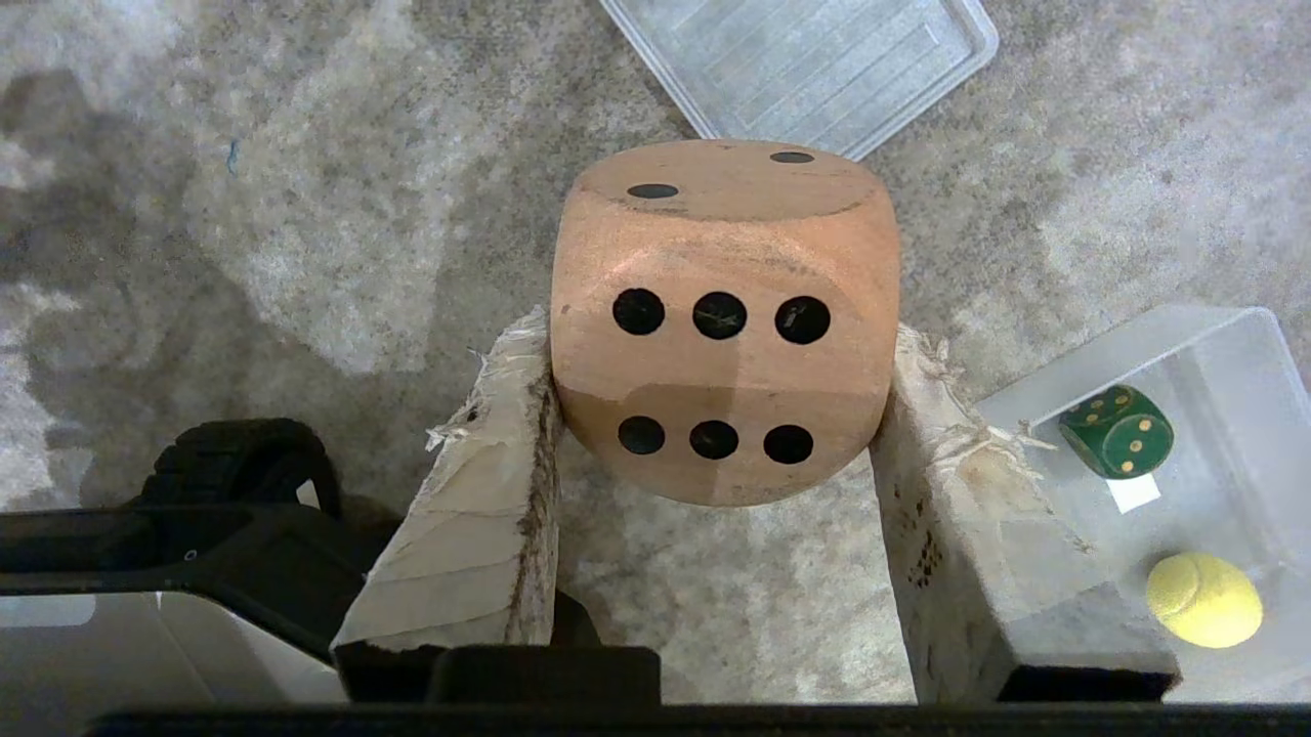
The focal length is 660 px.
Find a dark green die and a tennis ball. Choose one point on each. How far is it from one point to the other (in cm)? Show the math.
Dark green die: at (1116, 430), depth ≈ 42.5 cm
Tennis ball: at (1203, 599), depth ≈ 46.5 cm
Gap across the image ≈ 15.4 cm
Depth gap = 46.5 - 42.5 = 4.0 cm
Distance = √(gap across the image² + depth gap²) = √(15.4² + 4.0²) = 15.9 cm
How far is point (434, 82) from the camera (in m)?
0.444
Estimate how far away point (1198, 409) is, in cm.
44.1
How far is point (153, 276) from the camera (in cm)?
49.9
